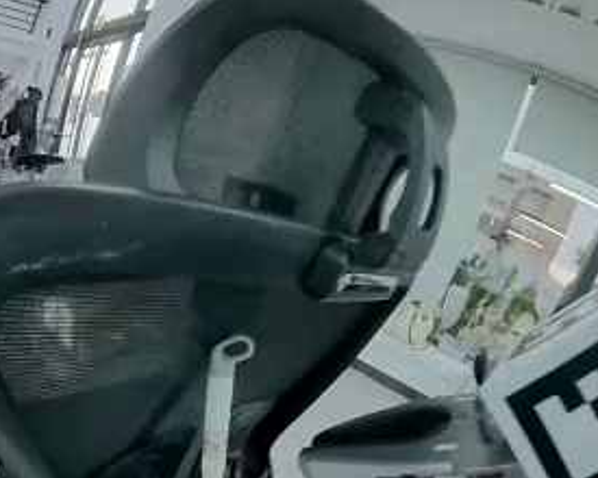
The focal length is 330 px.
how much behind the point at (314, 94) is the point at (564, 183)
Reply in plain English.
Roughly 75.0 in farther from the camera.
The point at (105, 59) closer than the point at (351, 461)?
no
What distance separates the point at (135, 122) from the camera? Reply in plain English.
It's about 7.2 in away.
